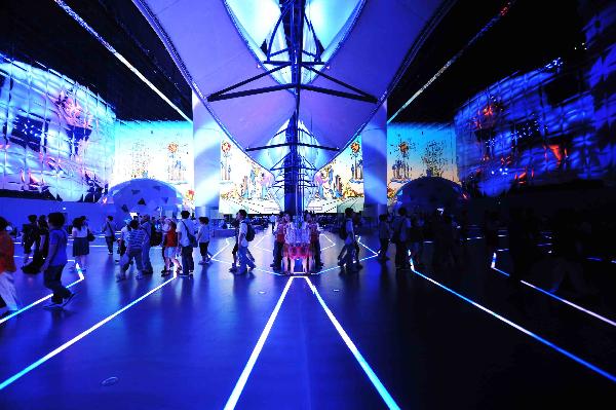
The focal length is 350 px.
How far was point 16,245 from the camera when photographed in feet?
50.0

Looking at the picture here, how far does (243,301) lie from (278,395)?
10.0 feet

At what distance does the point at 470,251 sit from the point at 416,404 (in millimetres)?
11101

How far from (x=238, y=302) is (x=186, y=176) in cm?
3717

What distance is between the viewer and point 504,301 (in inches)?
209

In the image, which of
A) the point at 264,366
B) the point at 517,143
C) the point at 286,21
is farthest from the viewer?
the point at 517,143

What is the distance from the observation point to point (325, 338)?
3.79m

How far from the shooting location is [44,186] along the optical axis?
21.4 metres

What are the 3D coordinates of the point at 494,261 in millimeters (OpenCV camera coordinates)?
(5028, 1524, 9578)

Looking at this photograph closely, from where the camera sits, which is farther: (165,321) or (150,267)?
(150,267)

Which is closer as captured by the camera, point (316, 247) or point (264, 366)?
point (264, 366)

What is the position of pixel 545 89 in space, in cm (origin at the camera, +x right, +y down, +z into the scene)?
(1146, -554, 1711)

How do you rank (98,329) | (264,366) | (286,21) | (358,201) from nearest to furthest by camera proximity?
1. (264,366)
2. (98,329)
3. (286,21)
4. (358,201)

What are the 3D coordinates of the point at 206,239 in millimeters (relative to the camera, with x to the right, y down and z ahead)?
(-2827, 976, 9922)

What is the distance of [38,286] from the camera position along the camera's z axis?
22.8 feet

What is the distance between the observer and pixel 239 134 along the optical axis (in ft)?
58.1

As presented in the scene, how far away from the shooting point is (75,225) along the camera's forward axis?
815cm

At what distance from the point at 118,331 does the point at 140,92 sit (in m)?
33.3

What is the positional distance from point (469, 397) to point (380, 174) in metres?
31.5

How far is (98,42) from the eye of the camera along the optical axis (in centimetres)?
2391

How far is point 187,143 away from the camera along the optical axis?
132ft

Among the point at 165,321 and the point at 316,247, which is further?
the point at 316,247

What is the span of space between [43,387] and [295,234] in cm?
568
